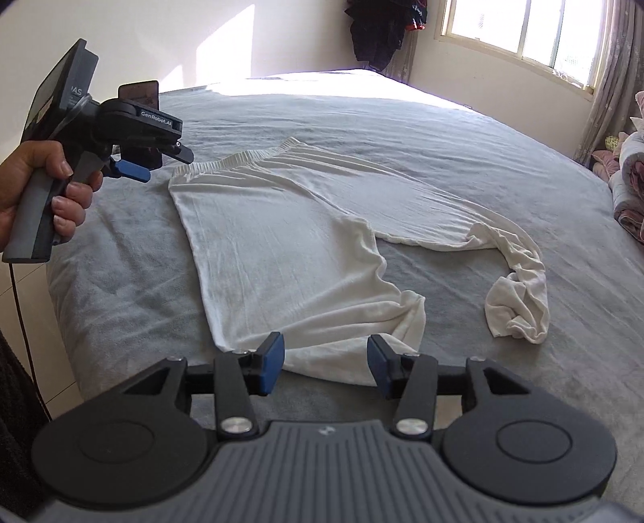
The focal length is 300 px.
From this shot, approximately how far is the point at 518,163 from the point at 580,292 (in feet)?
1.76

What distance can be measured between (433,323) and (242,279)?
179 mm

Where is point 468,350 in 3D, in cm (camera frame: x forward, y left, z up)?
(23.8, -12.8, -7.4)

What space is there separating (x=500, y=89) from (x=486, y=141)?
1.69m

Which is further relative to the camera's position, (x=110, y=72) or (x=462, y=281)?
(x=110, y=72)

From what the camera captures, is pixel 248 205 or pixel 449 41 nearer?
pixel 248 205

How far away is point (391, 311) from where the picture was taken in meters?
0.25

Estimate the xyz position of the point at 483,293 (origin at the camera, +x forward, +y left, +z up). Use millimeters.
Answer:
(292, -173, -29)

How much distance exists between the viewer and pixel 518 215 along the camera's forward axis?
1.465ft

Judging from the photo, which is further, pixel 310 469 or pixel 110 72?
pixel 110 72

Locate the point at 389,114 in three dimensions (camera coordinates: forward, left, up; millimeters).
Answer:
(812, -199, 464)

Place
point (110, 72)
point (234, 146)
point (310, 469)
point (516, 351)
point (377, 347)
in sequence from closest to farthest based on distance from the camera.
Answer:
point (310, 469), point (377, 347), point (516, 351), point (234, 146), point (110, 72)

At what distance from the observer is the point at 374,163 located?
1.608ft

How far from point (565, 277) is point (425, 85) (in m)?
2.54

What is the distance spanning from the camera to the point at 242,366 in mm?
93

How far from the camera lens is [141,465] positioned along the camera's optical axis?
39mm

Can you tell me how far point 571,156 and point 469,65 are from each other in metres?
1.11

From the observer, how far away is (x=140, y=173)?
11.45 inches

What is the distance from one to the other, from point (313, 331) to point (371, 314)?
53 millimetres

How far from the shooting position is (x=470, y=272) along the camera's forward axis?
316 millimetres

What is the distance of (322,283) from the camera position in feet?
0.90

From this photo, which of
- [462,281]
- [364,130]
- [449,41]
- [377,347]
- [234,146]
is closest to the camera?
[377,347]

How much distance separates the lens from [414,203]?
0.41 meters
